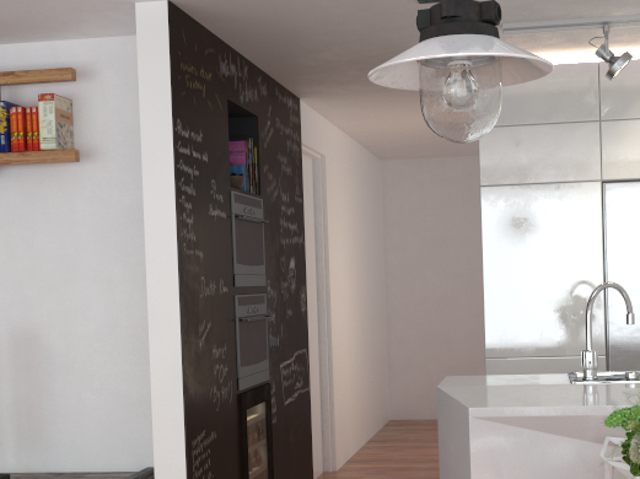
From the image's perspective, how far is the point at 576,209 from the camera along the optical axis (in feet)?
18.6

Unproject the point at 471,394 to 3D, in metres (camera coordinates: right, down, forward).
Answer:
(0.58, 0.59, 4.12)

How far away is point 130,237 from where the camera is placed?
5.12 m

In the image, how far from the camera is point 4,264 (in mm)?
5240

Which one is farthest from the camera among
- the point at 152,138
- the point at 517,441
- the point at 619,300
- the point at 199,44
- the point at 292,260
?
the point at 292,260

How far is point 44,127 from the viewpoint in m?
5.01

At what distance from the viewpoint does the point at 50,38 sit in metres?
5.18

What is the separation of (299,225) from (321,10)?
2.20 metres

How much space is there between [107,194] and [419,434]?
16.3ft

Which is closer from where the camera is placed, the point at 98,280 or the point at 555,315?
the point at 98,280

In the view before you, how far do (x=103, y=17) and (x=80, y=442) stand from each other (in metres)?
1.94

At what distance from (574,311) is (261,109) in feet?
6.53

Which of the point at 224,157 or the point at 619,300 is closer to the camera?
the point at 224,157

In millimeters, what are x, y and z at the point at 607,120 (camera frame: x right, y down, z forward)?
(1501, -618, 5678)

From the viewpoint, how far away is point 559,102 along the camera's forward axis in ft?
18.7

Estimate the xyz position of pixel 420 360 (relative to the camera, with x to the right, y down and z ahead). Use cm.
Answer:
(97, 116, 1040)

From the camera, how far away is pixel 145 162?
4.55 m

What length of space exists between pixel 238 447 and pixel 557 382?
1673mm

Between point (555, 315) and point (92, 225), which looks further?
point (555, 315)

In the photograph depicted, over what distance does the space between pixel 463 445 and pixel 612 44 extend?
102 inches

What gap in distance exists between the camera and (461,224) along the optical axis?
34.0 feet

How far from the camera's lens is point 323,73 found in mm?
6150

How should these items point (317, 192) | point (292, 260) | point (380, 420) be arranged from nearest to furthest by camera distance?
point (292, 260) < point (317, 192) < point (380, 420)
